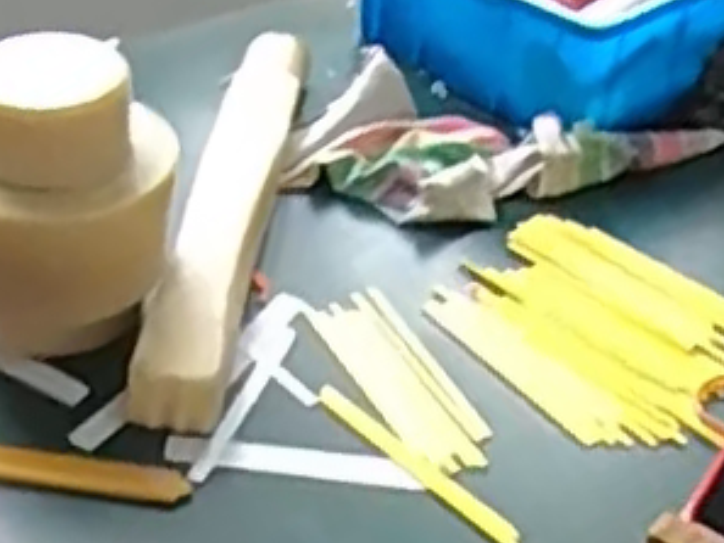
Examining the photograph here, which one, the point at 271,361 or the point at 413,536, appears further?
the point at 271,361

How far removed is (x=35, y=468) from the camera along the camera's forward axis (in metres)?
0.557

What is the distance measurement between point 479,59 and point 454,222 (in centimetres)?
13.7

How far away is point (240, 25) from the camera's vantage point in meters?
0.925

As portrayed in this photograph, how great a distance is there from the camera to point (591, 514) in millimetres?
577

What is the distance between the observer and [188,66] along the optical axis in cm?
93.3

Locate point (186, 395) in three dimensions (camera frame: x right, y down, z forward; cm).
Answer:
(-7.3, 5.2, 57.5)

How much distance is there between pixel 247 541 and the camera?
0.545m

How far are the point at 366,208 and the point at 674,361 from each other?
18.1cm

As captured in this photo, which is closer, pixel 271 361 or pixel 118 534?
pixel 118 534

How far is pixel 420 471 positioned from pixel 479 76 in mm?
328

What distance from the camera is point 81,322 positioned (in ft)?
1.926

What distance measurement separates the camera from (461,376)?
0.650m

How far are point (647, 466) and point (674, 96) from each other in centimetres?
30.4

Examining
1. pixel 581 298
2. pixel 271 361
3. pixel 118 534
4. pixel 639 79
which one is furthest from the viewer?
pixel 639 79

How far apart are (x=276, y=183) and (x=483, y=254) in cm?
11.3

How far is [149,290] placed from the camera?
2.030 ft

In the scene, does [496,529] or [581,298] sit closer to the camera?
[496,529]

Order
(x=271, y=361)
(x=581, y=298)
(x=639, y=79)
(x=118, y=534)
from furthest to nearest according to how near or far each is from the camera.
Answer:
(x=639, y=79) → (x=581, y=298) → (x=271, y=361) → (x=118, y=534)

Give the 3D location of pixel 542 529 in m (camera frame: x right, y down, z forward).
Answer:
(0.068, 0.100, 0.567)

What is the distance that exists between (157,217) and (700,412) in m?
0.249

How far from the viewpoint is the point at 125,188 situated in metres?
0.581

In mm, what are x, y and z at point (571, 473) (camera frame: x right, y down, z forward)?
(84, 83, 600)
